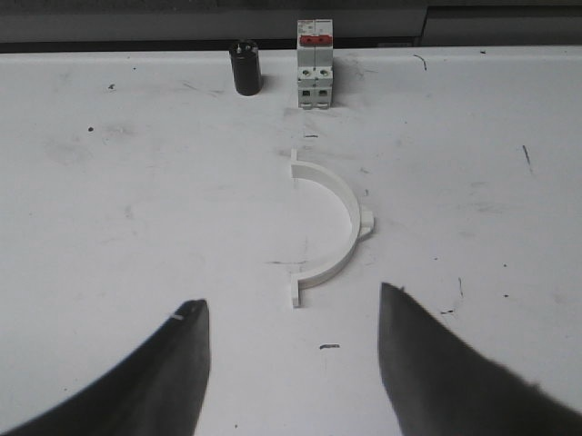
[request] sideways and vertical correction to aim the gripper at the breaker at <314, 32>? Answer in cm. Roughly is fine.
[reply] 2 centimeters to the right, then 8 centimeters up
[request] Is the gripper going to be short of the breaker at <314, 32> even after moving 20 centimeters in the direction it points?
[reply] yes
